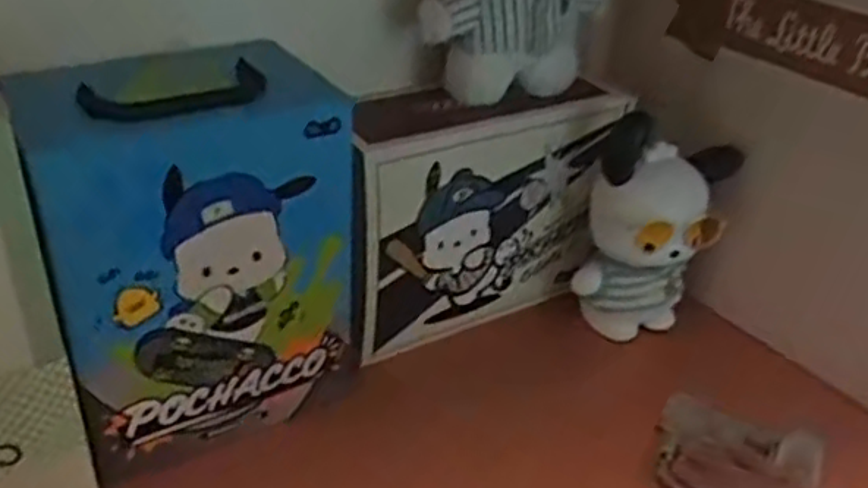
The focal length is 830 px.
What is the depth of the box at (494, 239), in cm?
69.2
